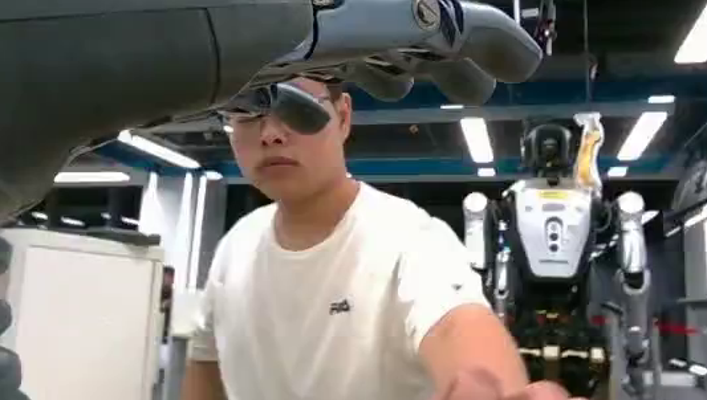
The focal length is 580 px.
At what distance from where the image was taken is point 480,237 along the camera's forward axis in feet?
7.108

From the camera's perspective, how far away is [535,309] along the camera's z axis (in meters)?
2.149

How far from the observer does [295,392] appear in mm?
777

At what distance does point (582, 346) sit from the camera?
6.780ft

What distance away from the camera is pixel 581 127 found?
6.958 ft

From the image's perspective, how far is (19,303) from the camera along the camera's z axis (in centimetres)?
57.5

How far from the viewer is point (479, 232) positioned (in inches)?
85.32

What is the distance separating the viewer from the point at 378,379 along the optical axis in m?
0.741
